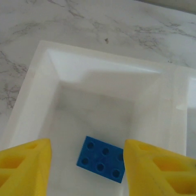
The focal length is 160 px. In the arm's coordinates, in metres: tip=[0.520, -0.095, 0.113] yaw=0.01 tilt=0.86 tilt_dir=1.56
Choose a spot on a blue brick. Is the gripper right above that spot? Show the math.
Blue brick: pixel (100, 159)
Going straight down, the gripper lands at: (86, 149)
Offset right in the image ≈ 0.015 m
Offset up in the image ≈ -0.009 m
Image right, in the arm's axes = (cos(yaw), sin(yaw)) = (cos(0.01), sin(0.01)) = (1.000, 0.010)
Image up, in the arm's axes = (-sin(yaw), cos(yaw)) = (-0.010, 1.000)
Move = offset right × image right + offset up × image up = 0.015 × (1.000, 0.010) + (-0.009) × (-0.010, 1.000) = (0.015, -0.009) m
New position = tip + move = (0.520, -0.095) + (0.015, -0.009) = (0.535, -0.104) m
Distance to move = √(0.015² + (-0.009)²) = 0.017 m
Lined up (within 0.02 m)? 0.017 < 0.02, so yes
